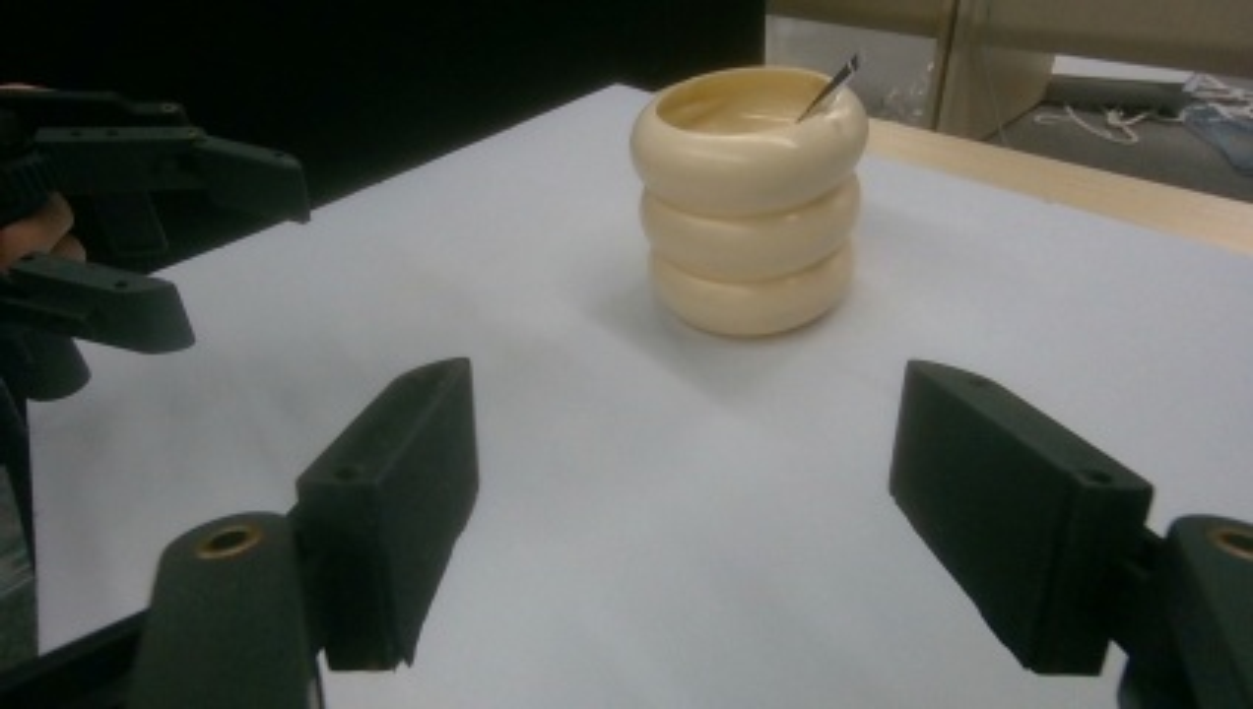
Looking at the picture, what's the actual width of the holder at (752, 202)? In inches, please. To fit around the holder at (752, 202), the fingers should spread 3.8 in.
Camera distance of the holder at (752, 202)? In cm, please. The holder at (752, 202) is at a depth of 26.0 cm.
